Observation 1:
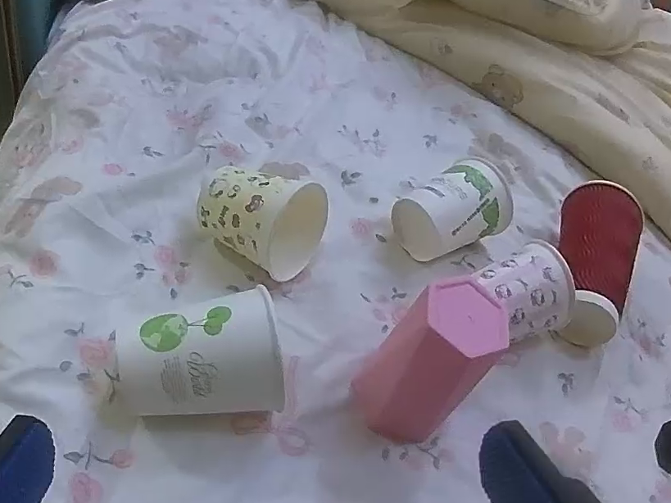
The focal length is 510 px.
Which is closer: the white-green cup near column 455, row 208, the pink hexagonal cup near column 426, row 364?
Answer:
The pink hexagonal cup.
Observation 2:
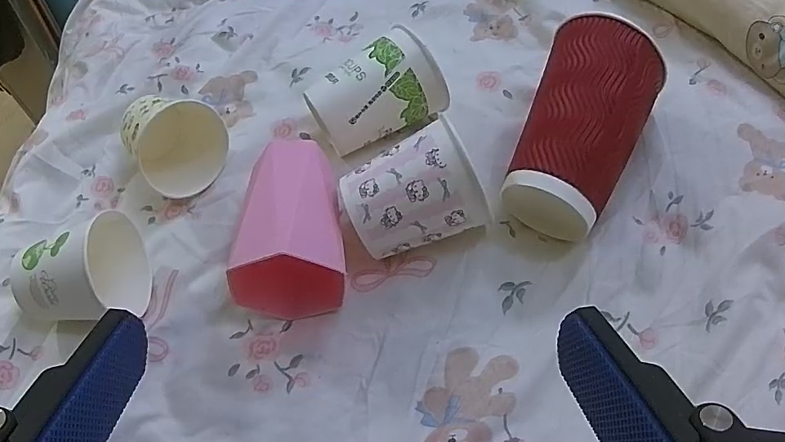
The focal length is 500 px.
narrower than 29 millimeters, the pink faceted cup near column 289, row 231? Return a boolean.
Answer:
False
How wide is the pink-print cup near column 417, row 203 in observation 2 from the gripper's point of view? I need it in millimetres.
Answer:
~71 millimeters.
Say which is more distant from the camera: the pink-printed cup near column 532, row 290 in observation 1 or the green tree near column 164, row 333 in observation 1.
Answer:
The pink-printed cup.
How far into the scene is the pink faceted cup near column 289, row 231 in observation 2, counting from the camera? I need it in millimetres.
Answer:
~254 millimeters.
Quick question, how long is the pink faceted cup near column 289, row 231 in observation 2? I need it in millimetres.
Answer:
~111 millimeters.
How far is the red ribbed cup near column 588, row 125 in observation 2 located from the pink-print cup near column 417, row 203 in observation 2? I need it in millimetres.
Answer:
~110 millimeters.
